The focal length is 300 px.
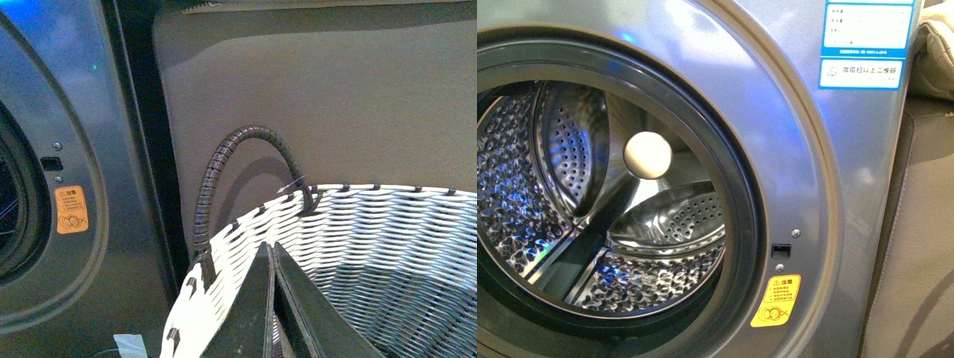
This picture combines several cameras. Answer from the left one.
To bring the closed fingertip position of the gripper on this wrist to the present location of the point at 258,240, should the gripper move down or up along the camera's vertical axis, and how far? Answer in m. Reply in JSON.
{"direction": "down", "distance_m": 0.032}

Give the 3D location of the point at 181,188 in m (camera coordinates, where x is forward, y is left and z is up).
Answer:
(0.337, 0.065, -0.006)

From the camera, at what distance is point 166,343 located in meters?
0.163

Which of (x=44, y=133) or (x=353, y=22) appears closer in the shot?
(x=353, y=22)

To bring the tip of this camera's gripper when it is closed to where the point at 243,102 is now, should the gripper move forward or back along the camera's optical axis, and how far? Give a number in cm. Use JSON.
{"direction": "forward", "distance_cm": 17.8}

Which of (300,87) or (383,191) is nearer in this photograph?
(300,87)

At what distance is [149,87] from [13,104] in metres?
0.119

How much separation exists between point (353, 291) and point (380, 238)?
8.7 cm

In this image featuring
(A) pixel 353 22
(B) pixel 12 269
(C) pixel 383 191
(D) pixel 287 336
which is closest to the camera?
(D) pixel 287 336

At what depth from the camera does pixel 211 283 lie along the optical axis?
22.9 centimetres

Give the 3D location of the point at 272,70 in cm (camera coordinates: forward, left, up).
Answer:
(26.5, -3.0, 10.0)

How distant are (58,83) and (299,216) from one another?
9.95 inches

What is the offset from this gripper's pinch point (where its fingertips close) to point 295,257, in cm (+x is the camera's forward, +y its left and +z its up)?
(23.6, -5.6, -6.3)

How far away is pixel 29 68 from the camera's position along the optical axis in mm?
243

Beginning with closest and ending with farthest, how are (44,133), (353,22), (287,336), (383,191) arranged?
1. (287,336)
2. (353,22)
3. (44,133)
4. (383,191)

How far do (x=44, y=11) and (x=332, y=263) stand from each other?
36.9 centimetres

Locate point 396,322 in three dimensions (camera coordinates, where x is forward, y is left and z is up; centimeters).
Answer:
(38.7, -20.7, -18.4)

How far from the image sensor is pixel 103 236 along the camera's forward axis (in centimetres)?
33.3

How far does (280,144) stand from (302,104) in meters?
0.045

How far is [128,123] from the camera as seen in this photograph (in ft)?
0.894

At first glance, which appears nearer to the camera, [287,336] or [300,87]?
[287,336]

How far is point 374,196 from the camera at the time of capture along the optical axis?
12.34 inches

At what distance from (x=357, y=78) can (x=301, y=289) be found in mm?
247

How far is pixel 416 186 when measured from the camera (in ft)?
1.039

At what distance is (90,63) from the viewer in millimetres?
241

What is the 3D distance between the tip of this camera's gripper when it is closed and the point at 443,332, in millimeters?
55

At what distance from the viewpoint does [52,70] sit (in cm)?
24.4
